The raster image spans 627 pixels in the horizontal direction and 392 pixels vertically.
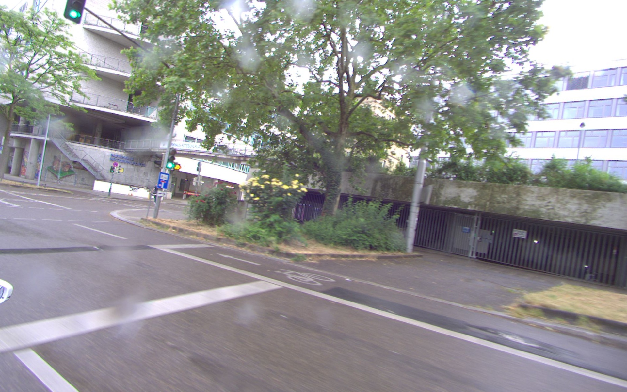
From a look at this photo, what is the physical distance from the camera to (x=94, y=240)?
806cm

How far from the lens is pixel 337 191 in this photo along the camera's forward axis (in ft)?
51.1

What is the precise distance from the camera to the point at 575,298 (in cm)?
792

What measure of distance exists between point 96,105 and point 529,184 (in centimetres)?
4330

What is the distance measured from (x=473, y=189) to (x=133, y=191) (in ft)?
112

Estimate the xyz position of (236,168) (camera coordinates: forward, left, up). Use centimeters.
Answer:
(4597, 1115, 495)

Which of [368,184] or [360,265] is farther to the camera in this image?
[368,184]

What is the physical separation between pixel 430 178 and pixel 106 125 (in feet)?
144

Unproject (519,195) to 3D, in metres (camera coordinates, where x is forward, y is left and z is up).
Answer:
(16.21, -10.30, 0.46)

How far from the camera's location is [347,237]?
1201 cm

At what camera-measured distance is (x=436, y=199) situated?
18.7 metres

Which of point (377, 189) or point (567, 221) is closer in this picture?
point (567, 221)

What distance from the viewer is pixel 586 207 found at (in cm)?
1453

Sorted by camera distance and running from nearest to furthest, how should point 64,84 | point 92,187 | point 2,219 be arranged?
1. point 2,219
2. point 64,84
3. point 92,187

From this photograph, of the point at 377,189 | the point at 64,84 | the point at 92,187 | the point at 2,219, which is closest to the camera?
the point at 2,219

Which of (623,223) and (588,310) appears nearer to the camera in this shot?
(588,310)

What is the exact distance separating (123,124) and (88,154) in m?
7.48

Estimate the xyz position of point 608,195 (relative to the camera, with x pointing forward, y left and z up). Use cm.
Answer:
(1419, -1293, 40)

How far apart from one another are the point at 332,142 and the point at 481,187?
27.8 ft

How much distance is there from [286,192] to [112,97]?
38.2 meters

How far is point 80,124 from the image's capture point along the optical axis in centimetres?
4845

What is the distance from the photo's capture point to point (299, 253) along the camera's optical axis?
31.1 ft

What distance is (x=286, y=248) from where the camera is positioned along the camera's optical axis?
9683 millimetres
